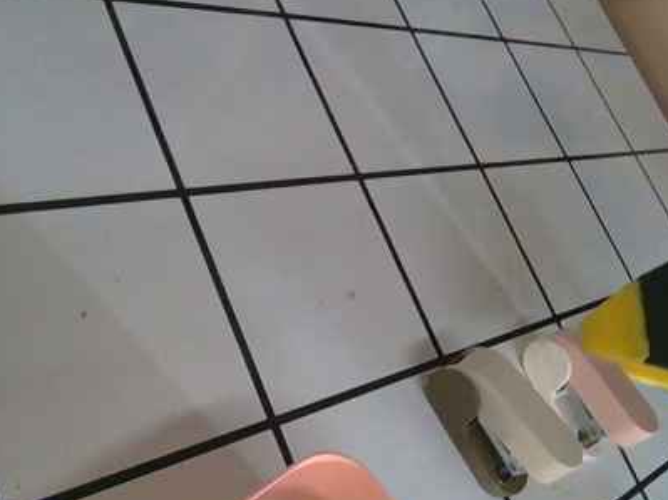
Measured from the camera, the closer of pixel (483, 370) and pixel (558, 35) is pixel (483, 370).
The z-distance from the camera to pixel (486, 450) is 285 millimetres.
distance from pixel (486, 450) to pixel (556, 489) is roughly 57 millimetres
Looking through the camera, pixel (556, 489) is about 313 millimetres away.
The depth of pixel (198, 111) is 298 millimetres.
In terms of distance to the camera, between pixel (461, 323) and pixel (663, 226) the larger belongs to pixel (663, 226).
